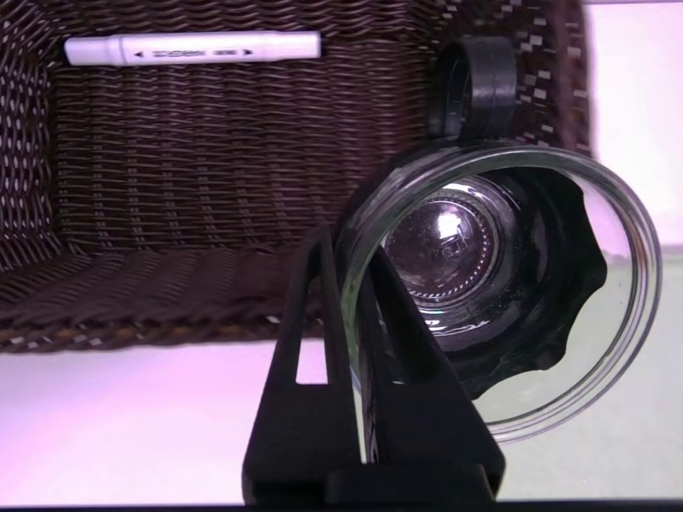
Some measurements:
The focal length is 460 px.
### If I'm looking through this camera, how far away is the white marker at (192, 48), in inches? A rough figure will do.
around 10 inches

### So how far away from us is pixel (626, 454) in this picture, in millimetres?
around 287 millimetres

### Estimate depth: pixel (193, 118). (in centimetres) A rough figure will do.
around 28 centimetres

